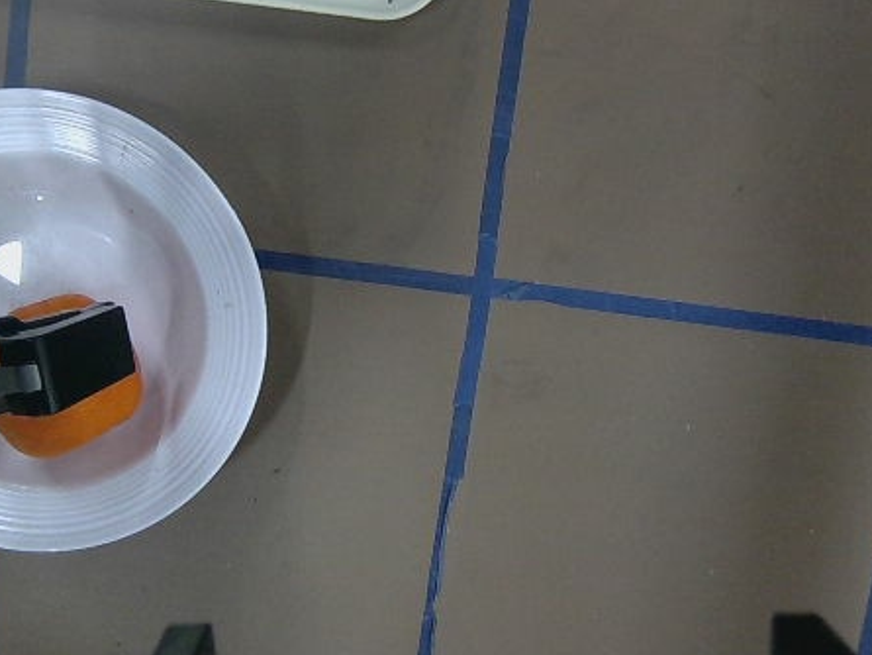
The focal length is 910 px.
Robot, how far up or down in your own frame do you need to shift to line up with the plate at (51, 193)?
A) 8.3 cm down
B) 8.3 cm up
B)
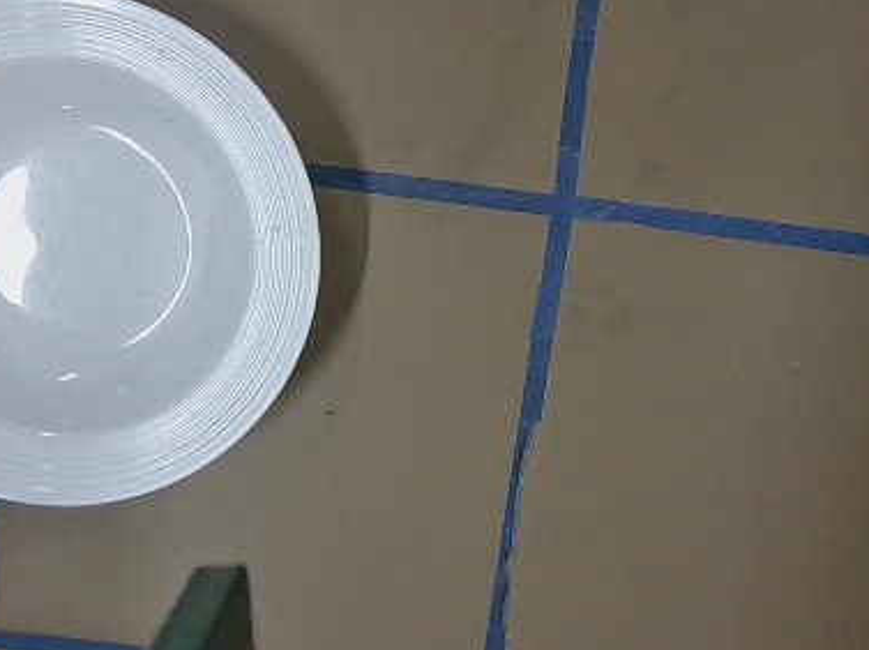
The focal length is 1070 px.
Robot, how far up or down in your own frame do you need to shift to line up with the plate at (54, 217)?
1.3 cm up
